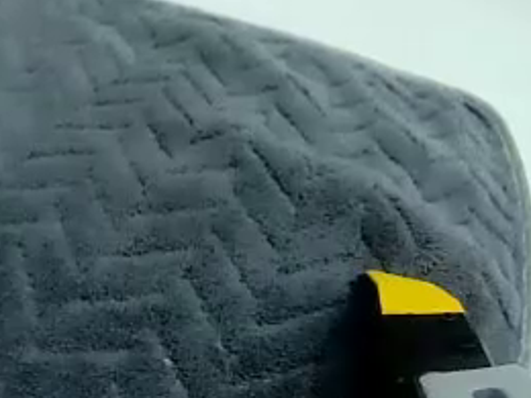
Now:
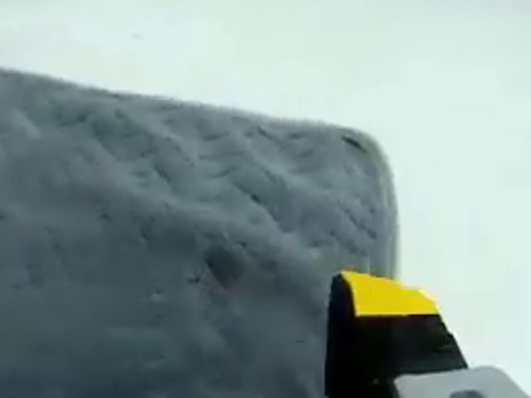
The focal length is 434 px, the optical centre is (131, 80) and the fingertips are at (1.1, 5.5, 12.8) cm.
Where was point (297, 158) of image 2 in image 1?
[426, 119]
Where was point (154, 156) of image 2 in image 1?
[275, 94]
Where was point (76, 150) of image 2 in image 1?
[182, 75]
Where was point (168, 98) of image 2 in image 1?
[276, 31]
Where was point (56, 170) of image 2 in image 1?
[159, 98]
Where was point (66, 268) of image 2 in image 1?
[178, 221]
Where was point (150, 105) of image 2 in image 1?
[257, 34]
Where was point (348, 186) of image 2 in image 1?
[478, 158]
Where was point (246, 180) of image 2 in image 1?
[385, 137]
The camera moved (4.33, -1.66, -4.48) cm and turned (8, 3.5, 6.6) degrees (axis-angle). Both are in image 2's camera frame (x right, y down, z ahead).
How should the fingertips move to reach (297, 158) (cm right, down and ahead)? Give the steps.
Match in image 1: (426, 119)
Lens distortion: too large to triangulate
Estimated depth ≈ 22.3 cm
Right of the camera ≈ 9.1 cm
Down from the camera ≈ 4.3 cm
From the fingertips = (right, down, depth) − fingertips = (9.1, 4.3, 22.3) − (1.1, 5.5, 12.8) = (8.0, -1.2, 9.5) cm
Is that point where the fingertips would close? no
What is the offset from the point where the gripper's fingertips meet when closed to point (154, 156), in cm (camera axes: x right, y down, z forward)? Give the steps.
Match in image 1: (275, 94)
Lens distortion: small
With the camera's turn undone = (275, 94) rotated by (-8, -3.5, -6.6) degrees = (252, 139)
Disparity in x = 252 − 154 = 98 px
Pixels from centre = 252 − 131 = 121 px
Depth = (focal length × move right − pixels from centre × move ahead) / disparity = (434 × 4.33 − 121 × (-4.48)) / 98 = (1879.22 − (-542.08)) / 98 = 2421.3 / 98 = 24.7 cm
Right of the camera = (x − centre x) × depth / focal length = (154 − 131) × 24.7 / 434 = 1.3 cm
Down from the camera = (y − centre y) × depth / focal length = (156 − 80) × 24.7 / 434 = 4.3 cm
From the fingertips = (right, down, depth) − fingertips = (1.3, 4.3, 24.7) − (1.1, 5.5, 12.8) = (0.2, -1.2, 11.9) cm
Is that point where the fingertips would close? no
